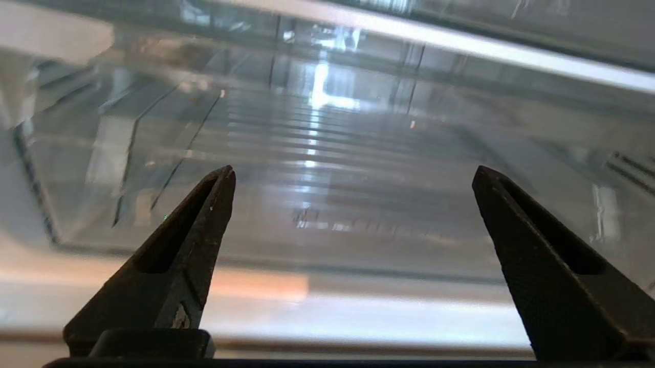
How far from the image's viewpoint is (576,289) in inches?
2.89

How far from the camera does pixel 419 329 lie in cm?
22.6

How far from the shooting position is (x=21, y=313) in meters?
0.183

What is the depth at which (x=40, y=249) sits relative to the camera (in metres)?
0.181

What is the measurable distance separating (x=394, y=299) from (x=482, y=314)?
68 mm

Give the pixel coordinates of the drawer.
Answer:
(327, 154)

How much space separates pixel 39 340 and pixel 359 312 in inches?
7.59

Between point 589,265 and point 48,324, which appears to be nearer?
point 589,265

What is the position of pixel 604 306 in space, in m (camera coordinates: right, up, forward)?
(0.057, -0.026, 0.067)

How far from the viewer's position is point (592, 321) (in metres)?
0.069

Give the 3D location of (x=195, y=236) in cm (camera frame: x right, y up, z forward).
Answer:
(-3.4, -1.4, 8.5)

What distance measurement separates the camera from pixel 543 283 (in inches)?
3.30

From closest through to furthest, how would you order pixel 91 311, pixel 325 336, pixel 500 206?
pixel 91 311
pixel 500 206
pixel 325 336

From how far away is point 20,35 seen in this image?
128 mm

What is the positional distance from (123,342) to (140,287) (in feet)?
0.053

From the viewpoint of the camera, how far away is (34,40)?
0.130 metres

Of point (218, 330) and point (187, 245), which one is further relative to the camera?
point (218, 330)
